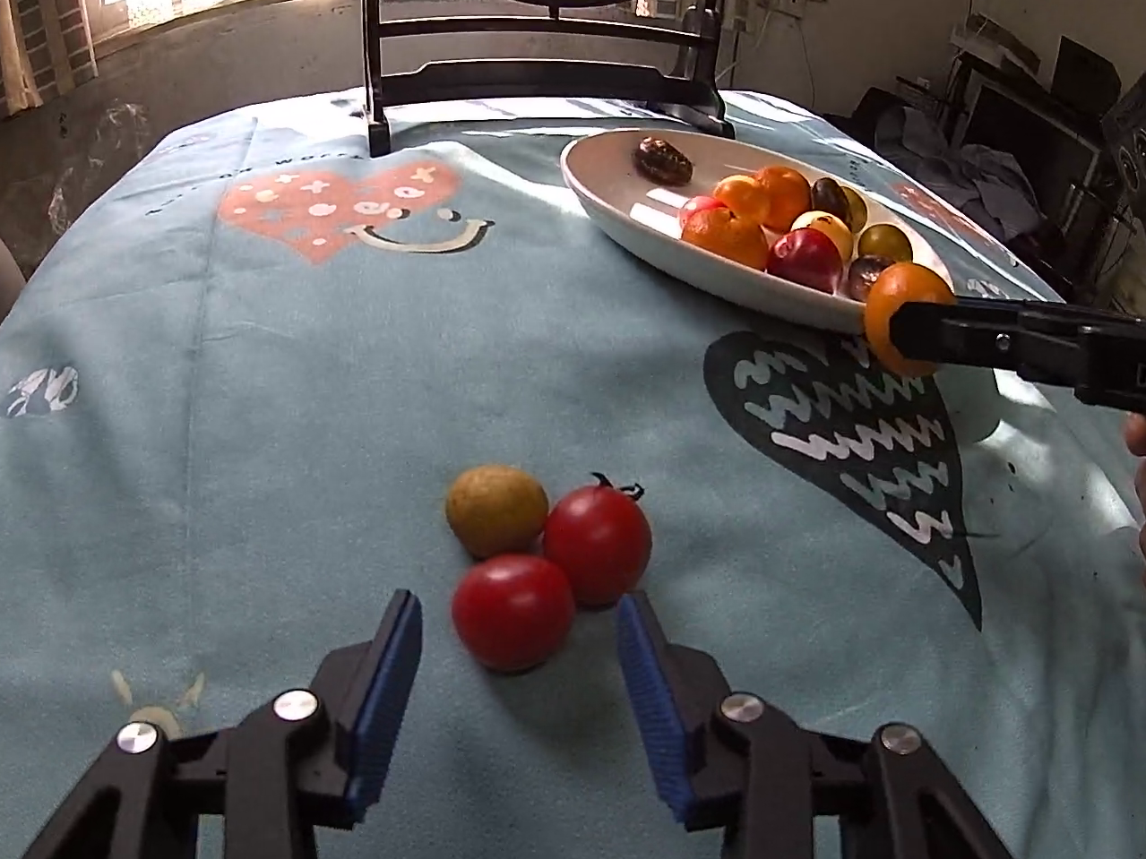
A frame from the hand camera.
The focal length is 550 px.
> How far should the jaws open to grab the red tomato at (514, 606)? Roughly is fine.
Approx. 29 mm.
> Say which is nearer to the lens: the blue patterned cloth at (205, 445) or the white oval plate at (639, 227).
The blue patterned cloth.
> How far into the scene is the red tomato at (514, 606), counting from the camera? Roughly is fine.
Approx. 124 mm.
